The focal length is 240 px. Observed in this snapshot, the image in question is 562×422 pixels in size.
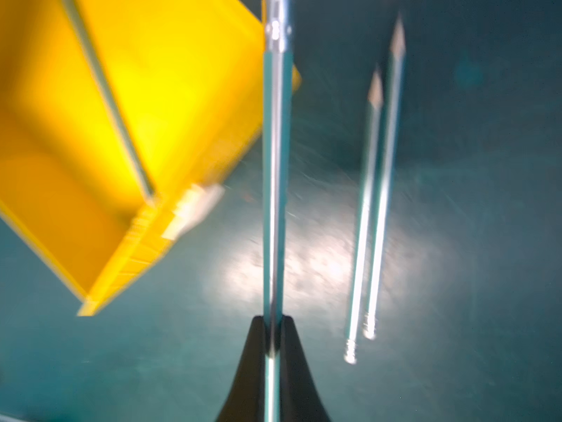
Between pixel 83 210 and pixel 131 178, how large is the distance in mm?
47

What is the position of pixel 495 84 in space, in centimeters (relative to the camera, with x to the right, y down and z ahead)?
(10.8, -6.0, 12.7)

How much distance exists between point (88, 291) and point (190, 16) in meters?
0.181

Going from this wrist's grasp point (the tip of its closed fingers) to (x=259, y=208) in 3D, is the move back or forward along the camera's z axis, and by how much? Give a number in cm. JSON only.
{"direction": "forward", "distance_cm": 7.4}

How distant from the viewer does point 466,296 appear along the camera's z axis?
0.513ft

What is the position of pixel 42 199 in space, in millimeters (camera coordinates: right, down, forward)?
(-179, -8, 162)

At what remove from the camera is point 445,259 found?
15.3 cm

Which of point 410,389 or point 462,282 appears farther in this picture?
point 410,389

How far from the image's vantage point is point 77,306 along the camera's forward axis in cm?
24.1

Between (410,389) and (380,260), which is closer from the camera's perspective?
(380,260)

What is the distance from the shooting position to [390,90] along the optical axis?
136 millimetres

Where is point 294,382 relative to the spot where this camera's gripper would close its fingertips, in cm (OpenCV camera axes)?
(0.6, -0.3, -2.7)

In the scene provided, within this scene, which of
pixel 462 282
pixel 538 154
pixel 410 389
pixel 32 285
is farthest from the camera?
pixel 32 285

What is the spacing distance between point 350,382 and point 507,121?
187mm

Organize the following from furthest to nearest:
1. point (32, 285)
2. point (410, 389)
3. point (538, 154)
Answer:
1. point (32, 285)
2. point (410, 389)
3. point (538, 154)

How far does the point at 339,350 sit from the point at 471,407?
8.9 centimetres

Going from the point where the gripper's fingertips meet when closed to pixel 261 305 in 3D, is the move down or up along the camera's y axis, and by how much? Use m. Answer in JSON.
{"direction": "down", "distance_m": 0.021}

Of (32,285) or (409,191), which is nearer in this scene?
(409,191)

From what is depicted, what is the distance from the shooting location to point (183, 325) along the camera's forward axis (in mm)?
214

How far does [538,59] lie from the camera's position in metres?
0.122

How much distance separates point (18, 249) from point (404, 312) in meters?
0.382

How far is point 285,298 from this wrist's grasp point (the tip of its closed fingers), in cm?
8.9

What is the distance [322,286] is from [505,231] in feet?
0.356

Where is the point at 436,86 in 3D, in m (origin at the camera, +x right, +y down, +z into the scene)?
(0.082, -0.062, 0.132)

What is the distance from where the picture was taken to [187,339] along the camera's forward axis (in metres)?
0.217

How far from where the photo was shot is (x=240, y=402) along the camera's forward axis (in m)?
0.064

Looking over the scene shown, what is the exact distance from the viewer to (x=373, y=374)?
0.184 metres
